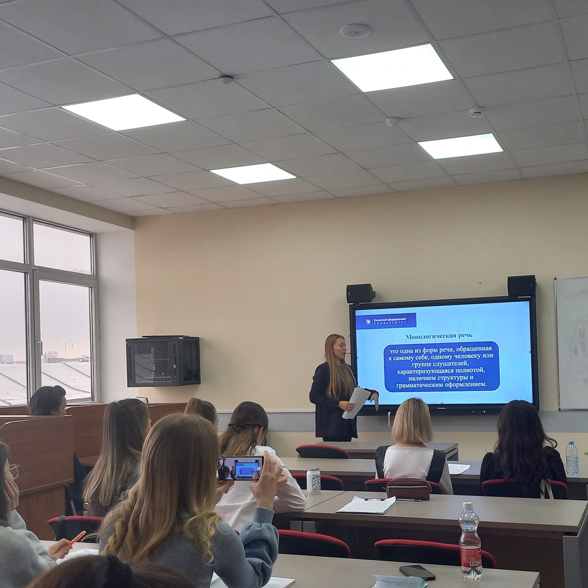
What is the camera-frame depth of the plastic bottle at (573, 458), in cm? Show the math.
Opposite edges: (572, 440), (572, 476)
Physical span across the line of sight ≈ 21.0 cm
Span in the image = 476 - 440 = 36 px
Focal length ≈ 770 px
Distance = focal length * physical span / span in the image = 770 * 21.0 / 36 = 449.2 cm
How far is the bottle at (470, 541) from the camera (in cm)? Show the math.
Opposite edges: (468, 501), (471, 579)
Physical span across the line of sight ≈ 24.4 cm
Span in the image = sqrt((471 - 468)^2 + (579 - 501)^2) = 78 px
Distance = focal length * physical span / span in the image = 770 * 24.4 / 78 = 240.9 cm
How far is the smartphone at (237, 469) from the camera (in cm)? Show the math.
Opposite edges: (217, 468), (262, 468)
Physical span across the line of sight ≈ 13.6 cm
Span in the image = 262 - 217 = 45 px
Distance = focal length * physical span / span in the image = 770 * 13.6 / 45 = 232.7 cm
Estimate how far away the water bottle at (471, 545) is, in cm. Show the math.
Opposite edges: (468, 501), (470, 579)
Physical span across the line of sight ≈ 24.5 cm
Span in the image = sqrt((470 - 468)^2 + (579 - 501)^2) = 78 px
Distance = focal length * physical span / span in the image = 770 * 24.5 / 78 = 241.9 cm
